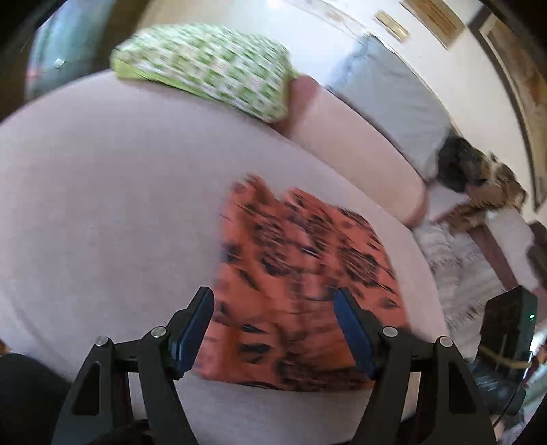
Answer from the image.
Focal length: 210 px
State how much farther from the camera the orange floral garment at (301, 274) is than the spot at (165, 274). Answer in a sentence.
=> I'd say 6.1 cm.
Find the distance between the orange floral garment at (301, 274) and the green pillow at (212, 65). Answer in a sentence.
=> That's roughly 49.8 cm.
Figure out the depth difference between the green pillow at (212, 65) and the closer spot at (176, 281)
Answer in a sentence.
=> Depth difference is 19.2 cm.
Give the depth of the spot at (143, 140) relative to the camera. Tell me briefly.
=> 24.7 cm from the camera.
Would the bed at (102, 205) be farther from the viewpoint than the spot at (196, 142)? True or false?
=> False.
As seen in the photo, which lies farther from the camera: the spot at (254, 391) or the spot at (101, 171)? Answer in a sentence.
=> It would be the spot at (101, 171).
What is the distance between the camera and the spot at (301, 345)? Tell me briefly.
=> 17.5 cm from the camera.
